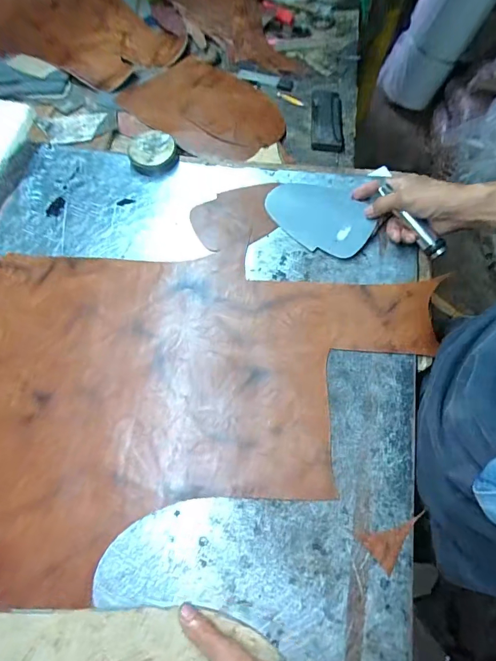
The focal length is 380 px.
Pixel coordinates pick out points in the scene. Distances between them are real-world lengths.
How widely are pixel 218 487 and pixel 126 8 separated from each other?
1003mm

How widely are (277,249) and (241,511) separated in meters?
0.345

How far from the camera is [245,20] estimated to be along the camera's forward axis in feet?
2.632

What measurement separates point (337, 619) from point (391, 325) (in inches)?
12.77

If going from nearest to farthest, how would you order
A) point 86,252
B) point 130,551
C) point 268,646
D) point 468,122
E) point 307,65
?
point 268,646
point 130,551
point 86,252
point 307,65
point 468,122

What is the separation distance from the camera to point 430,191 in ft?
1.542

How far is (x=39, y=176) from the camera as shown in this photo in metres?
0.620

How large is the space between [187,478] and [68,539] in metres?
0.136

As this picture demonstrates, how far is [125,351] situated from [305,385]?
230 millimetres

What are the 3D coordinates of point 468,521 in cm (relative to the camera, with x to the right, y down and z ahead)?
(20.5, 17.8, 35.4)

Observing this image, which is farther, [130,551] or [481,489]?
[130,551]

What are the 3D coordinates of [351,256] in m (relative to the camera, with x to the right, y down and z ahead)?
(0.143, -0.102, 0.528)

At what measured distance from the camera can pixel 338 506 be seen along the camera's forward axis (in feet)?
1.348

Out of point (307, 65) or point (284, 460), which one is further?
point (307, 65)

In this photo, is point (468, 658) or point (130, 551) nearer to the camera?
point (130, 551)

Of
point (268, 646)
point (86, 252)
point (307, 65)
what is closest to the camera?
point (268, 646)

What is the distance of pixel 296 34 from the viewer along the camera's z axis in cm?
83.0

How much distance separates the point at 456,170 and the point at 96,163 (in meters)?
1.410

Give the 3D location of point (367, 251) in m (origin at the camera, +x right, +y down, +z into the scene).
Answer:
(0.169, -0.111, 0.537)

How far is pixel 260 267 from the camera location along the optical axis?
21.29 inches

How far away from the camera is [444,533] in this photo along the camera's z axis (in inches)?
15.50

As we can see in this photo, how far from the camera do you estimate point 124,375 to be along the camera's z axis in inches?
18.45

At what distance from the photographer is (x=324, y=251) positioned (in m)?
0.539
